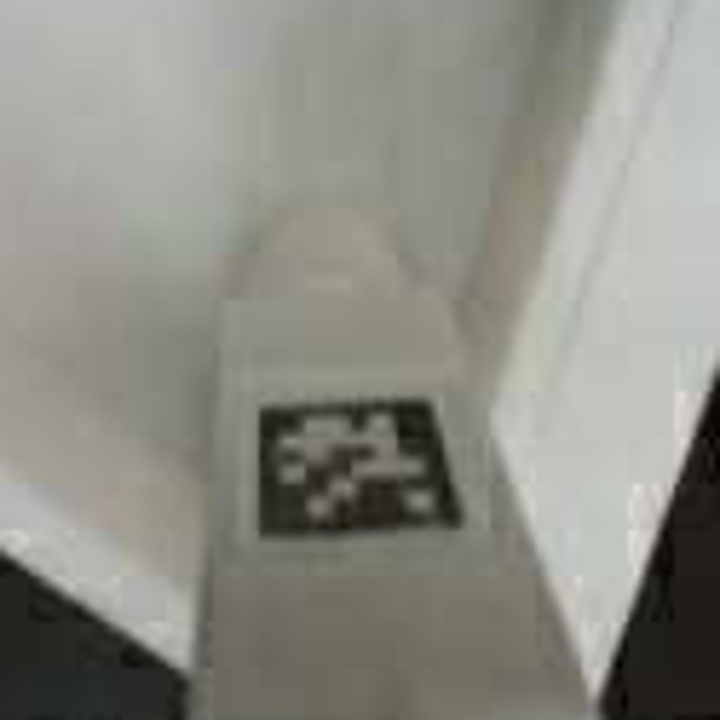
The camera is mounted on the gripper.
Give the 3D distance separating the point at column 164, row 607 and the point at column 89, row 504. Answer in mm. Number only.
15

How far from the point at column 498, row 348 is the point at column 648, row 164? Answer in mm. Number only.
25

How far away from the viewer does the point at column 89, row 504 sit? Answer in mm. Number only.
135

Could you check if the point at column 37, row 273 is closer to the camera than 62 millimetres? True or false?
false

